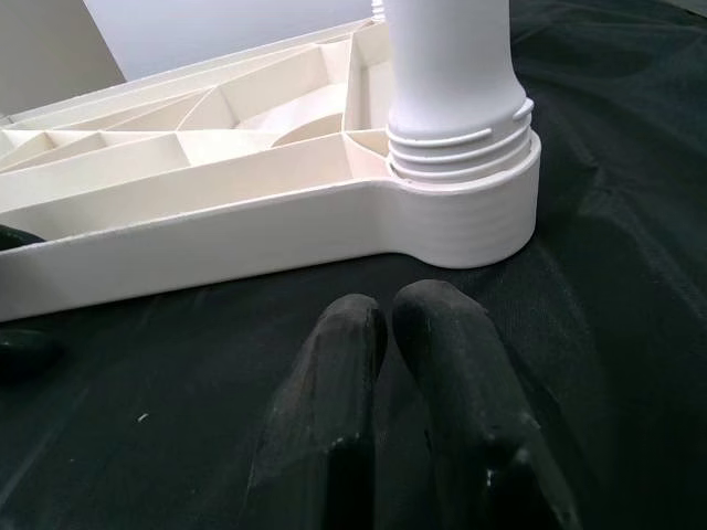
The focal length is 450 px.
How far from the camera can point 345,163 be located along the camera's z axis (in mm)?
190

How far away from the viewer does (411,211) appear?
0.152m

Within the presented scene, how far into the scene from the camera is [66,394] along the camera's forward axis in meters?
0.157

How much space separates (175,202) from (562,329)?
6.52 inches

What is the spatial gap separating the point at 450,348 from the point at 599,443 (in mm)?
61

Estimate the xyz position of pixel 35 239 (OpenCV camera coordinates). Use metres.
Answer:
(-0.135, -0.008, 0.190)

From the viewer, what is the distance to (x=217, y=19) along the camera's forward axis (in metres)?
0.523

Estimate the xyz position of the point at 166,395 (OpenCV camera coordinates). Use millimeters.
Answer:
(-61, 45, 146)

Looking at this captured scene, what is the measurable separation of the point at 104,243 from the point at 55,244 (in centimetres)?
2.0

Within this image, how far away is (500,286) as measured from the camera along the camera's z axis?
0.149m

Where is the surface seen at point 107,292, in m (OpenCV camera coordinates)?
(-0.103, 0.014, 0.186)

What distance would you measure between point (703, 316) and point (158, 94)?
39.5cm

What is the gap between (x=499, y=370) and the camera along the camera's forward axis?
6.5cm

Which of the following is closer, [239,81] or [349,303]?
[349,303]

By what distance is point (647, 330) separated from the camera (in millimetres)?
123

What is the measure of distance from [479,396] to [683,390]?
0.080 metres

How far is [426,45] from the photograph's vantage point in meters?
0.125

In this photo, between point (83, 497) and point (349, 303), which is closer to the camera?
point (349, 303)

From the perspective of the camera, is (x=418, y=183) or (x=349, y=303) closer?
(x=349, y=303)

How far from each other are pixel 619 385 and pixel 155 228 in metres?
0.156

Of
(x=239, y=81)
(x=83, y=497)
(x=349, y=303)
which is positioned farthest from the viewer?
(x=239, y=81)

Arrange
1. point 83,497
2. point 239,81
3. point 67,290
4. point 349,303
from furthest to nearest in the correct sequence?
point 239,81, point 67,290, point 83,497, point 349,303

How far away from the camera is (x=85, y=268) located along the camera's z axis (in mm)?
180
